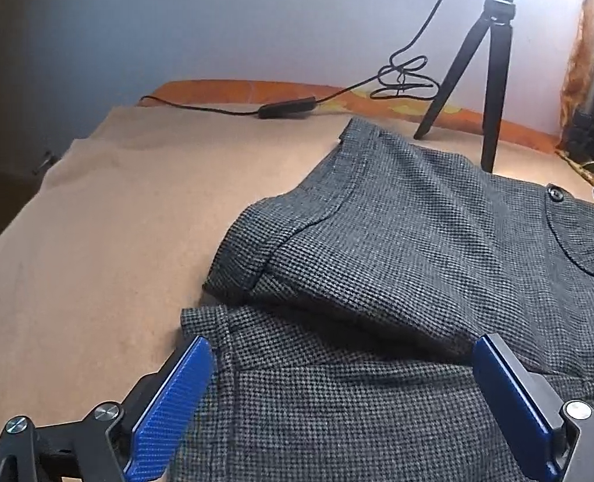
What is the direct line distance between the black tripod seen at (497,75) and pixel (505,331)? Reply in plain English.
=> roughly 0.24 m
Estimate depth: pixel (444,31). Reply in plain English.
=> Pixel (444,31) sits about 0.32 m away.
